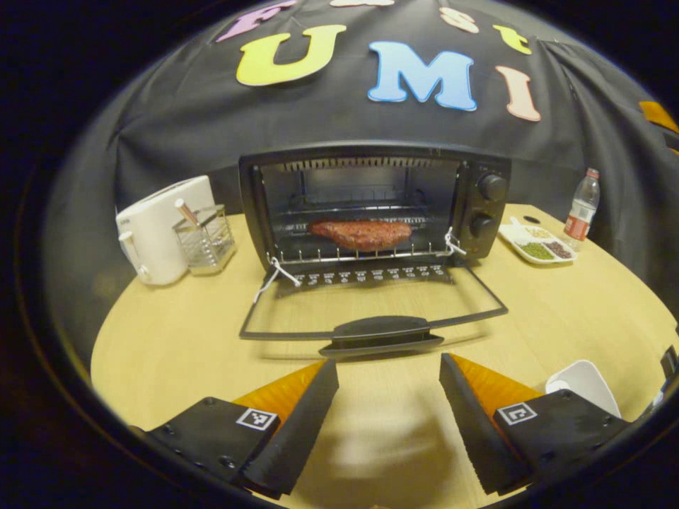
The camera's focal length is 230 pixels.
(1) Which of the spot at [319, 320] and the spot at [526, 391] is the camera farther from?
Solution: The spot at [319, 320]
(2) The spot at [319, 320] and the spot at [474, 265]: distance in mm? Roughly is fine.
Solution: 268 millimeters
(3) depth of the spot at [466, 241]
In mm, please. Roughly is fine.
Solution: 292 millimeters
